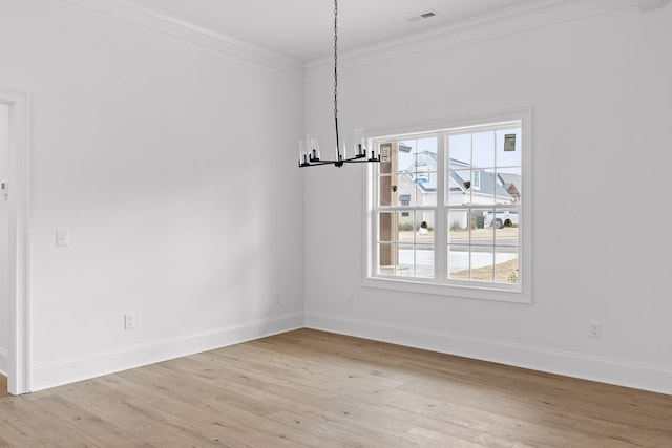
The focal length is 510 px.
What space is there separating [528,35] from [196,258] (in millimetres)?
3745

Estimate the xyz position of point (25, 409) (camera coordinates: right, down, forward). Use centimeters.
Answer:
(-214, 128, 350)

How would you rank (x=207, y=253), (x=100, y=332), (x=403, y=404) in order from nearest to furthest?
1. (x=403, y=404)
2. (x=100, y=332)
3. (x=207, y=253)

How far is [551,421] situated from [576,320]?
48.9 inches

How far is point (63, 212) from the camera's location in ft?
13.3

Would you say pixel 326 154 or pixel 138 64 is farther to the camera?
pixel 326 154

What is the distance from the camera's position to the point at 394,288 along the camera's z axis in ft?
17.7

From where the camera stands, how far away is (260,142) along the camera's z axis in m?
5.69

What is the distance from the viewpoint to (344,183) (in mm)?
5824

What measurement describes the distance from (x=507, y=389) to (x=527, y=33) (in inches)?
121

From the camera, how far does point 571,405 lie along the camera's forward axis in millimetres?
3576

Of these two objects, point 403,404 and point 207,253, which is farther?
point 207,253

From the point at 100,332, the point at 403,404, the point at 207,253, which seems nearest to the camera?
the point at 403,404

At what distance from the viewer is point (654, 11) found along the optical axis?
390 cm

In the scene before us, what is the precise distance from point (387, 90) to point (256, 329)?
9.81ft

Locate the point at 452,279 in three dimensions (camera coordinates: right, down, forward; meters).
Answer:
(1.17, 0.56, 5.10)

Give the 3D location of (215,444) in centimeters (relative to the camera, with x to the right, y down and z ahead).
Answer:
(-70, 129, 296)

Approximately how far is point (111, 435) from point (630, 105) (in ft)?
14.5

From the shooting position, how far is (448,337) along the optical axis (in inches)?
197

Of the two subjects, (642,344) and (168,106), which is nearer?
(642,344)

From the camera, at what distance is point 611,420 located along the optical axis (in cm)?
331

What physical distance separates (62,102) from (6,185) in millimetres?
981

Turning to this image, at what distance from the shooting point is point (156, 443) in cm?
297
